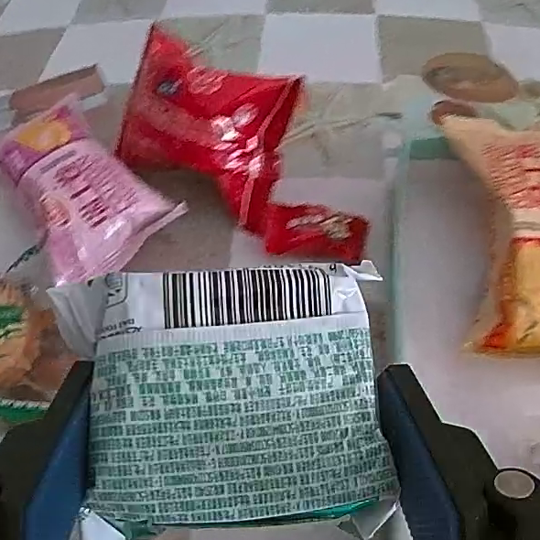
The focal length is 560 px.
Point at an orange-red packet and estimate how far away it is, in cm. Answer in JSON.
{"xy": [537, 246], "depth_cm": 17.8}
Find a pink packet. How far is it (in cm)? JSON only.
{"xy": [79, 202], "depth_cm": 22.7}
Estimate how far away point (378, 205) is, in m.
0.248
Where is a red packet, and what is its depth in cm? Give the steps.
Position in the image: (208, 120)
Opposite edges: (230, 211), (279, 76)
Apparent size = √((279 - 230)² + (211 - 76)²) = 144 px
Physical size ≈ 6.1 cm
Depth = focal length · physical size / apparent size = 560 · 6.1 / 144 = 23.7 cm
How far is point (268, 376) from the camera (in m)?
0.101
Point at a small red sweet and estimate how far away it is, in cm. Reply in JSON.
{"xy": [311, 229], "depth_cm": 22.7}
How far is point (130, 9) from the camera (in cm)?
35.2
